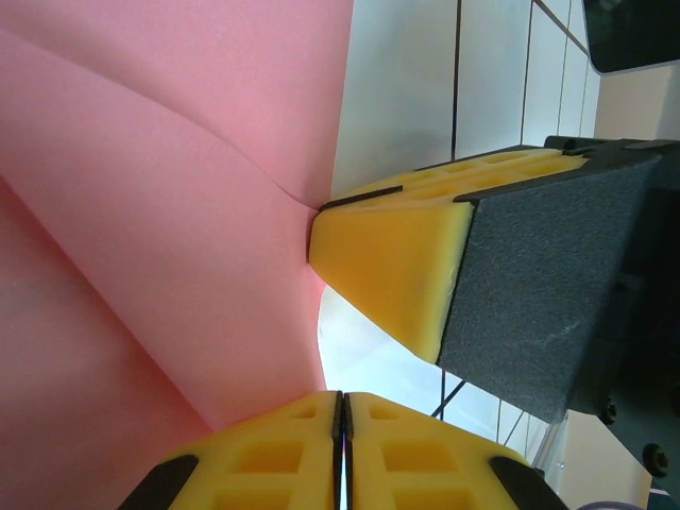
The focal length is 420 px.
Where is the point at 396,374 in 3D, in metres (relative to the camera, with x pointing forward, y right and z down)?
(0.159, 0.022, 0.044)

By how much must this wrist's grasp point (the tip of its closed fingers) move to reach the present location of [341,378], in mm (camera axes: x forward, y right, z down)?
(36, 0, 3)

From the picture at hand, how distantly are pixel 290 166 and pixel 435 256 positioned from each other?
0.042 meters

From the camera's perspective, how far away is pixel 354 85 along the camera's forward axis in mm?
115

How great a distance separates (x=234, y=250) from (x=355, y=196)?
0.116ft

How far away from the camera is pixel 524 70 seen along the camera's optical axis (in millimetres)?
234

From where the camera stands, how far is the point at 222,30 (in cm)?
8.0

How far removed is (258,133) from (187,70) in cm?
1.9

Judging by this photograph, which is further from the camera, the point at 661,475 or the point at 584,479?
the point at 584,479

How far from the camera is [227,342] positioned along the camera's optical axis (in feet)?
0.287

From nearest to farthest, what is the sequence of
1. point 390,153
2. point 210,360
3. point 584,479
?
point 210,360 → point 390,153 → point 584,479

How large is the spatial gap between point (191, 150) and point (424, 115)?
0.098 meters

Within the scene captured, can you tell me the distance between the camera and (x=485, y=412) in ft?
0.858

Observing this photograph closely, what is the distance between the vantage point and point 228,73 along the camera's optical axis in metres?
0.083

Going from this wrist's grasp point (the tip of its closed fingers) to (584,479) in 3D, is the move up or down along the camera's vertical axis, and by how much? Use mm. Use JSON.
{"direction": "down", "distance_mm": 299}

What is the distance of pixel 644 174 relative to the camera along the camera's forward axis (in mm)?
77

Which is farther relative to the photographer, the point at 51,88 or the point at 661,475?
the point at 661,475

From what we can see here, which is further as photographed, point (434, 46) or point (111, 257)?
point (434, 46)

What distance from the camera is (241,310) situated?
3.50 inches

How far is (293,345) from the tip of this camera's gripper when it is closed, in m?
0.019

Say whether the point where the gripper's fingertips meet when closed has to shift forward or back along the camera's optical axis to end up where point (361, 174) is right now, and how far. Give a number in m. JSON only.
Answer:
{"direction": "forward", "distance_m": 0.029}

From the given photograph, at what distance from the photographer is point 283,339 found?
9.9 cm

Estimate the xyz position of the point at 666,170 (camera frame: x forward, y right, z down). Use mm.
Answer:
(80, 63, -17)

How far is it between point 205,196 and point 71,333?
32 millimetres

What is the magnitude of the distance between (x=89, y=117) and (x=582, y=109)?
0.445m

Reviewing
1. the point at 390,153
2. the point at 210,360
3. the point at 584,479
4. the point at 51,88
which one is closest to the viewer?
the point at 51,88

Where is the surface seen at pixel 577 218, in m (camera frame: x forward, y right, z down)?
(0.078, 0.045, -0.007)
